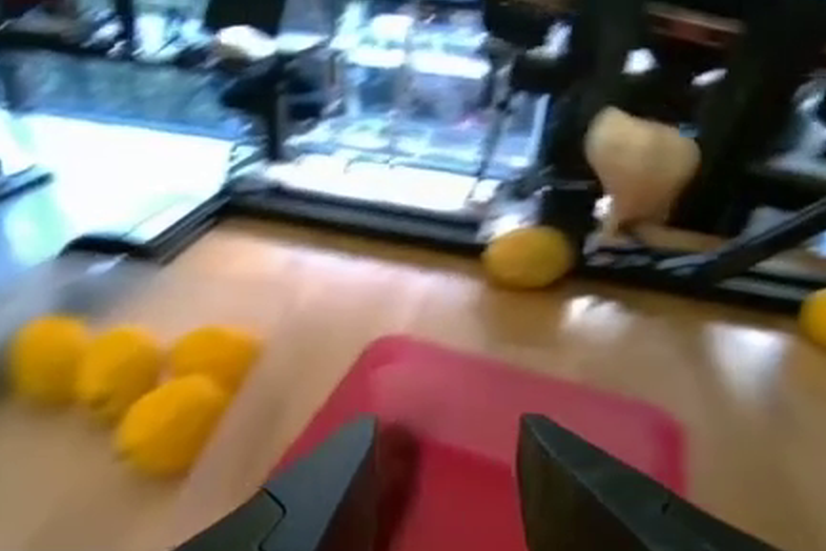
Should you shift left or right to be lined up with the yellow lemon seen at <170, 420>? Left.
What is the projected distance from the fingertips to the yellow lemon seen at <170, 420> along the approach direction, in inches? About 8.6 in.
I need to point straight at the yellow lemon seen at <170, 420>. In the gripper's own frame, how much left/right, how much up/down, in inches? Left by 5.5 in / down by 4.4 in.
